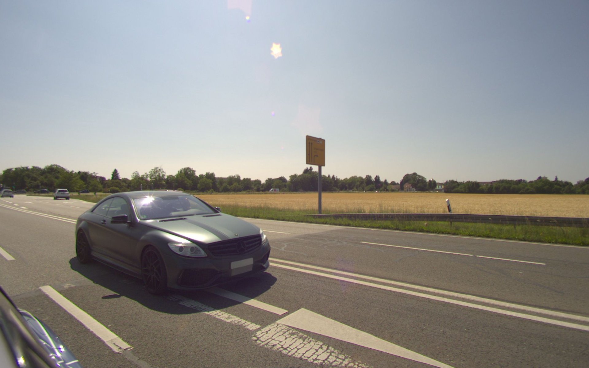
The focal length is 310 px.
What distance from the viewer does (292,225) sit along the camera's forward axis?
565 inches

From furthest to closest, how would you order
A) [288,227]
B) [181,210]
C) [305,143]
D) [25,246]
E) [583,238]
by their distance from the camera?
[305,143], [288,227], [583,238], [25,246], [181,210]

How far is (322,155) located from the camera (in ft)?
68.6

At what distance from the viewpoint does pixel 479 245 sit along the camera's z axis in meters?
8.52

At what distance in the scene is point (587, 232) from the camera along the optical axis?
9.30 metres

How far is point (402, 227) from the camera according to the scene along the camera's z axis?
12186 mm

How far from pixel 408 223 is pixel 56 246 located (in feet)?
38.5

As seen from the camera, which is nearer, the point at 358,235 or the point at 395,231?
the point at 358,235

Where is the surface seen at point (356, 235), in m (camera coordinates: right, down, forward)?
(2.32, 1.75, 10.62)

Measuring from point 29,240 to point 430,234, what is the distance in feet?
42.4

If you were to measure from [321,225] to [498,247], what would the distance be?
747 cm

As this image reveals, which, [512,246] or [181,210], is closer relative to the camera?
[181,210]

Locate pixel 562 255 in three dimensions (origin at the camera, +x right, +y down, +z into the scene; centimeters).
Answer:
(625, 162, 703)

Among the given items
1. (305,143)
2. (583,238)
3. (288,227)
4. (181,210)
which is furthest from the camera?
(305,143)

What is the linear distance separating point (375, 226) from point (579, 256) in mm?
6615

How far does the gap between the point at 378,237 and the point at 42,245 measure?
9.77 m

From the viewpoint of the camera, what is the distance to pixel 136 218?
6.95m

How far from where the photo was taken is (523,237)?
9.66 meters

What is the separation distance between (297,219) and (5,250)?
10.9 m

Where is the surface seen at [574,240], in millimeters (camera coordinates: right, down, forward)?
(8314, 1630, 8937)

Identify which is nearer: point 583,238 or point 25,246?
point 25,246

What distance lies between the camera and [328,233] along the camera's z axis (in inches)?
439

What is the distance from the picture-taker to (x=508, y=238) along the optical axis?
9.92 m
